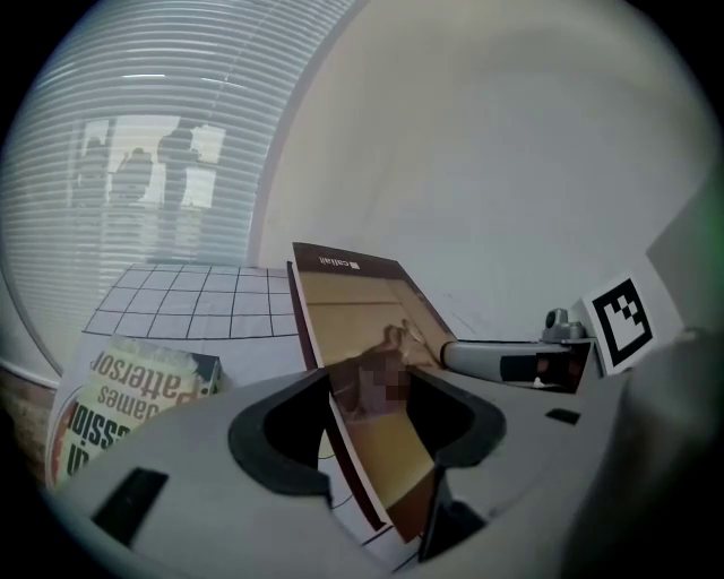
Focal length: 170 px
Camera-to-spot at [249, 210] range?
Answer: Roughly 33.5 centimeters from the viewpoint.
Locate the brown book with one point. (Use "not visible" if it's out of view.)
Answer: [363, 312]
